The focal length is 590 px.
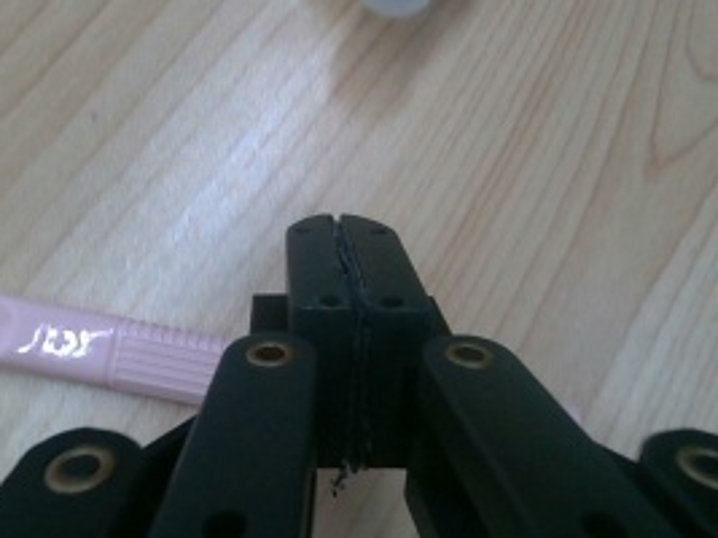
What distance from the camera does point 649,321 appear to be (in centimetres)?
12.8

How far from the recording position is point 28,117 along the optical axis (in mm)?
114

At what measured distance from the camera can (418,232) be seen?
12.3cm

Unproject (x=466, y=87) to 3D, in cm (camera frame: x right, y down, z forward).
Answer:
(2.4, -4.1, 13.5)

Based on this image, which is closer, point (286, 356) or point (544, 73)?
point (286, 356)

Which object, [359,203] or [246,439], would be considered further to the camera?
[359,203]

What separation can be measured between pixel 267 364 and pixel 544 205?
8.2 centimetres

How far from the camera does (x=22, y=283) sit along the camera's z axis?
0.10 m

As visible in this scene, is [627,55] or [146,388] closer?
[146,388]

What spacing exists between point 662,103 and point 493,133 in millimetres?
43

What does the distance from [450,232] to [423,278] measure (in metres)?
0.01

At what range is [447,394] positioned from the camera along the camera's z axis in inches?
2.75

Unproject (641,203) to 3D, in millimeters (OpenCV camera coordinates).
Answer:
(62, -14, 136)

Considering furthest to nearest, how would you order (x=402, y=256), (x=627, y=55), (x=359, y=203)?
(x=627, y=55), (x=359, y=203), (x=402, y=256)

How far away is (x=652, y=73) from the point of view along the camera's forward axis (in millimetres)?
146

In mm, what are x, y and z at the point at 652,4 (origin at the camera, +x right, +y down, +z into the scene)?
(72, -65, 152)

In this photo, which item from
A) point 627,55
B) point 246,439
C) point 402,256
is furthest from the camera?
point 627,55

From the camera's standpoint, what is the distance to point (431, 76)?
0.442 ft

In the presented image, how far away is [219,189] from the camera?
11.8cm

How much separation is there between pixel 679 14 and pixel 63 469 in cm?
16.7

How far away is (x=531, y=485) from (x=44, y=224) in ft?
0.32

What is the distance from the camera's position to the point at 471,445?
0.207 feet
